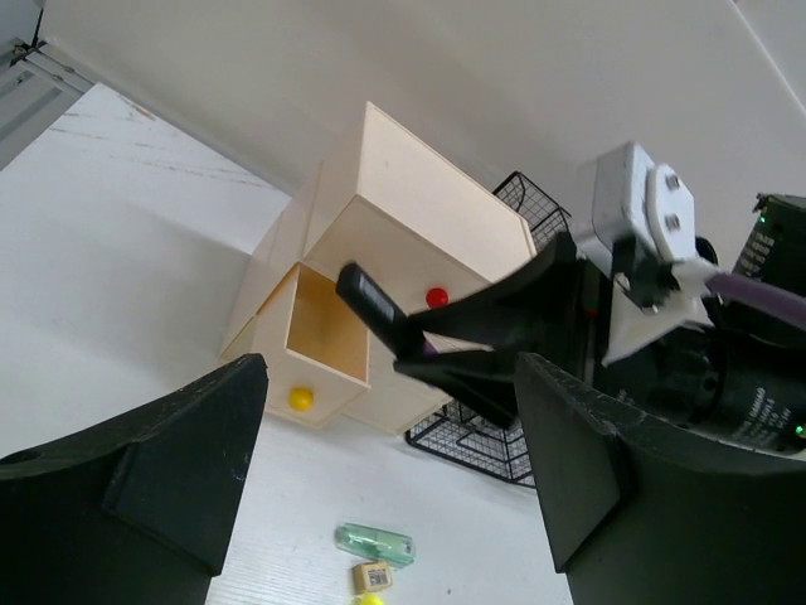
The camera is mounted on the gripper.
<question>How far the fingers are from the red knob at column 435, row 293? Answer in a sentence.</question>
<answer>Measured at the fingertips, my distance to the red knob at column 435, row 293 is 0.274 metres.</answer>
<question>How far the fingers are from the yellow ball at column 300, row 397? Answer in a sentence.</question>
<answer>Measured at the fingertips, my distance to the yellow ball at column 300, row 397 is 0.235 metres.</answer>
